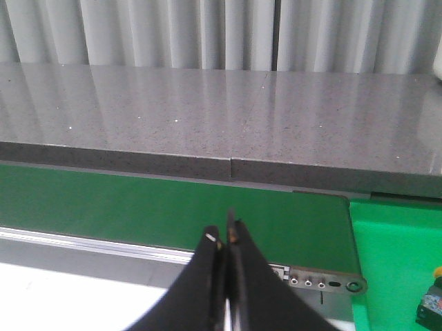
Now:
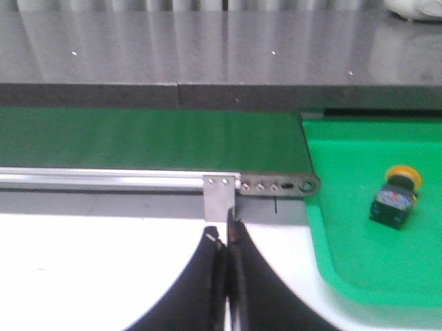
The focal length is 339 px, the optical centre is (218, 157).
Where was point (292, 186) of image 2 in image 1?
[339, 285]
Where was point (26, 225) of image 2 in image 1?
[92, 289]
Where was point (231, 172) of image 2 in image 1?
[280, 264]
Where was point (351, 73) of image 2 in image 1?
[398, 157]
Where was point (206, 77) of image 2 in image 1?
[257, 153]
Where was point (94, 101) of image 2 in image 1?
[155, 169]
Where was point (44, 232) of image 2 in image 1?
[107, 298]
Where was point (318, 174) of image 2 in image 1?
[364, 259]
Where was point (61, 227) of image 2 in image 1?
[122, 294]
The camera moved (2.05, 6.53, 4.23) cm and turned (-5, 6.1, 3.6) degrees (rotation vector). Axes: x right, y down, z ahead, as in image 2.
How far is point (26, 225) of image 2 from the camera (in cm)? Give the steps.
Match in image 1: (92, 289)
Lens distortion: small
With the camera's turn undone = (92, 289) rotated by (5, -6.1, -3.6) degrees = (62, 270)
Parallax in y = 270 − 225 = 45 px
Pixels from centre = 270 − 157 = 113 px
Depth = (focal length × move down − pixels from centre × move ahead) ÷ parallax = (339 × 6.53 − 113 × 4.23) ÷ 45 = (2213.67 − 477.99) ÷ 45 = 1735.68 ÷ 45 = 38.6 cm
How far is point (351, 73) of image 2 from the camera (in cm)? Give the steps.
Match in image 1: (398, 157)
Lens distortion: small
With the camera's turn undone = (398, 157) rotated by (5, -6.1, -3.6) degrees = (354, 118)
Parallax in y = 118 − 73 = 45 px
Pixels from centre = 118 − 157 = -39 px
Depth = (focal length × move down − pixels from centre × move ahead) ÷ parallax = (339 × 6.53 − (-39) × 4.23) ÷ 45 = (2213.67 − (-164.97)) ÷ 45 = 2378.64 ÷ 45 = 52.9 cm
